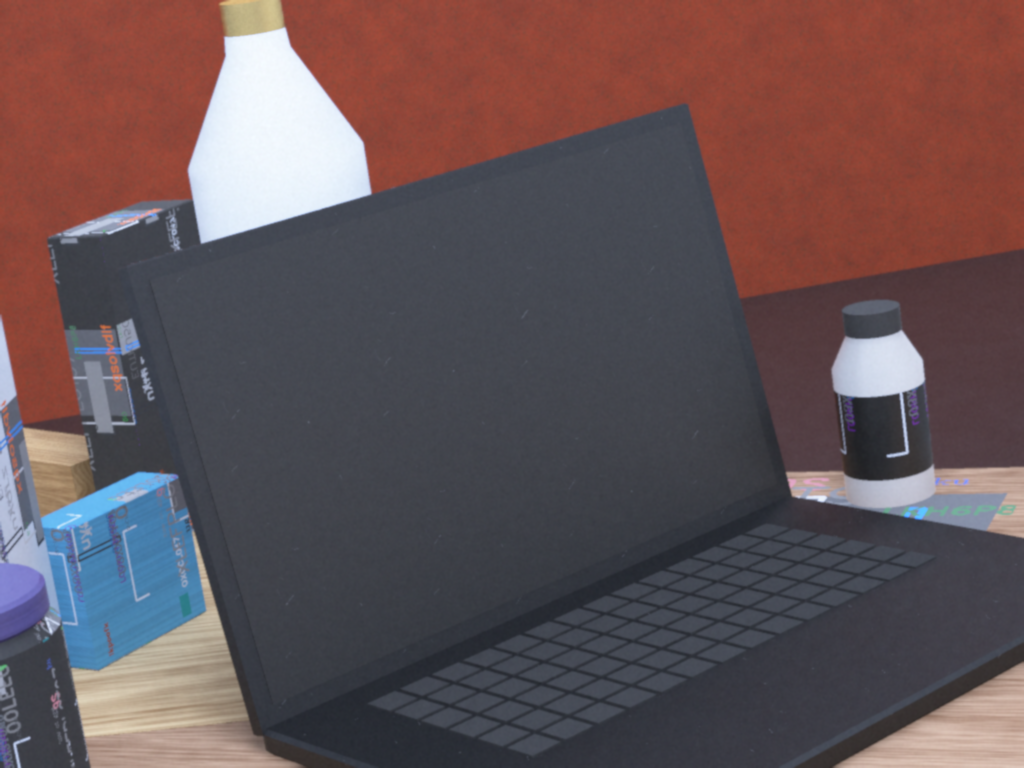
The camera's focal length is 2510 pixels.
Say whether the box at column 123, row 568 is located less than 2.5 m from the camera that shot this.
yes
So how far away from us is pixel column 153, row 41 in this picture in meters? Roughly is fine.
Depth: 4.7 m.
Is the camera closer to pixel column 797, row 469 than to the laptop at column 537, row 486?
no
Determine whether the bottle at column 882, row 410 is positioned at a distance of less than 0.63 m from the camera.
no
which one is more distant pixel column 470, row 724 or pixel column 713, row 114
I'd go with pixel column 713, row 114.
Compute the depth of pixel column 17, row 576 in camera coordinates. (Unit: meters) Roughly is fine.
It's 1.1 m away.
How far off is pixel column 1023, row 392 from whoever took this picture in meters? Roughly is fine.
Roughly 4.0 m from the viewpoint.
